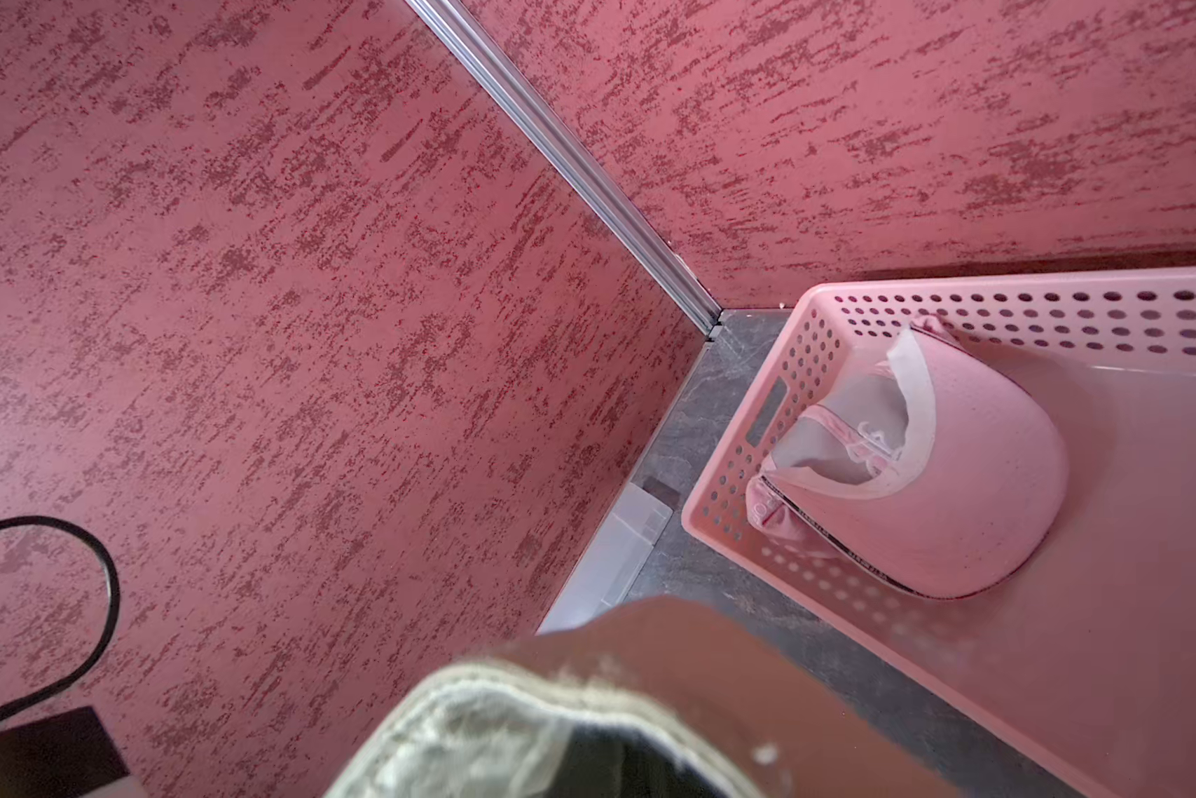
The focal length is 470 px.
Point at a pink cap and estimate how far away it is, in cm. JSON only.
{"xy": [982, 487], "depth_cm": 32.4}
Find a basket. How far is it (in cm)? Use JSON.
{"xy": [771, 423], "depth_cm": 44.7}
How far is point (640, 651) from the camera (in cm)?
8.0
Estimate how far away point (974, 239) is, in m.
0.396
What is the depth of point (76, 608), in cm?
41.9
